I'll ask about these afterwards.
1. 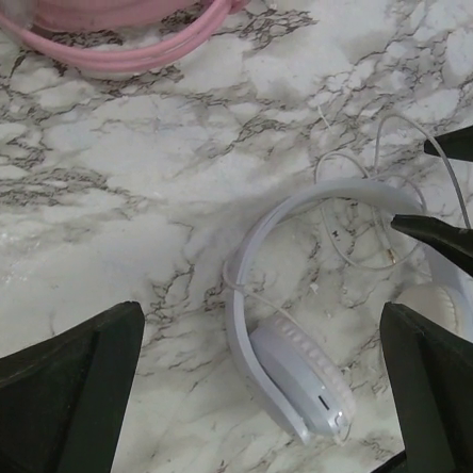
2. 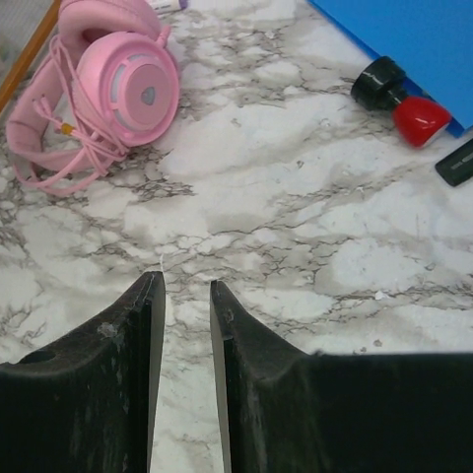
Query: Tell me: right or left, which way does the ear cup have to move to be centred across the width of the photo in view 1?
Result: Left
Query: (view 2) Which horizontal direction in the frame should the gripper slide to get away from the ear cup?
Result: Right
